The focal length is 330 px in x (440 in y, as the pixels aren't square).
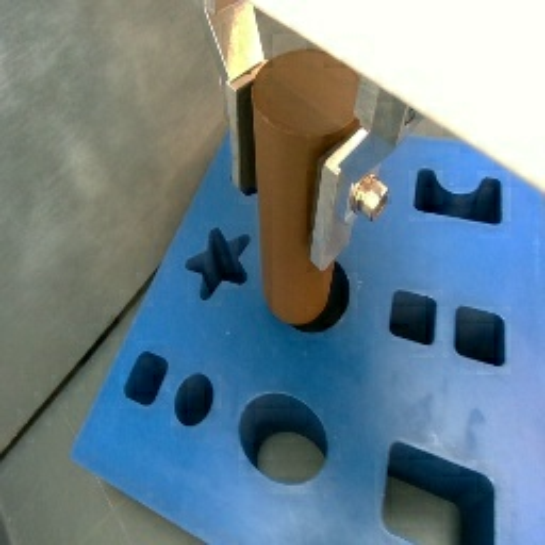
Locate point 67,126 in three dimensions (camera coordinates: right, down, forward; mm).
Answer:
(-158, -88, 262)

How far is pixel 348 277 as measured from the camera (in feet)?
0.656

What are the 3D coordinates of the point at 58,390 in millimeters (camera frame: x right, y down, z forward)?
(-163, 68, 259)

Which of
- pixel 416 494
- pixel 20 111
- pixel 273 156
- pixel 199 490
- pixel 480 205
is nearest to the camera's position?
pixel 273 156

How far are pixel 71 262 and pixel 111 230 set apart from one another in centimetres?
3.6

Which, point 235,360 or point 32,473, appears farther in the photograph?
point 32,473

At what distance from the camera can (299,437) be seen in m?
0.209

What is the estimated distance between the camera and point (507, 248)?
0.190 m

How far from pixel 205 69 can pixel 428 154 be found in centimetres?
20.8

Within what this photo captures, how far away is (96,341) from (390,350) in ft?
0.747

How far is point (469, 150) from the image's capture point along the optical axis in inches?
9.03

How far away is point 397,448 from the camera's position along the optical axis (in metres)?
0.159

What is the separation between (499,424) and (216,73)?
0.302 metres

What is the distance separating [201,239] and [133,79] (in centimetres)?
13.7

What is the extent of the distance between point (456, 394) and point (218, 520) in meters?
0.121

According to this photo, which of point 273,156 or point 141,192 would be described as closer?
point 273,156

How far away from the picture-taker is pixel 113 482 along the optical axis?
6.66 inches

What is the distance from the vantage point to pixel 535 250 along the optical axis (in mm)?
186

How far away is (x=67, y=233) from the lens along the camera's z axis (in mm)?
259

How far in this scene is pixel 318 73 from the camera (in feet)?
0.445

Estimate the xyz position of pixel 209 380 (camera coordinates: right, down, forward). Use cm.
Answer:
(-3.1, 4.4, 18.6)

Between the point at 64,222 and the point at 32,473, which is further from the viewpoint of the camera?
the point at 64,222

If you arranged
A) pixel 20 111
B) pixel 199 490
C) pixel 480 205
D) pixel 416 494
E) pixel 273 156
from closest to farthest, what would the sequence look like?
pixel 273 156, pixel 199 490, pixel 416 494, pixel 480 205, pixel 20 111
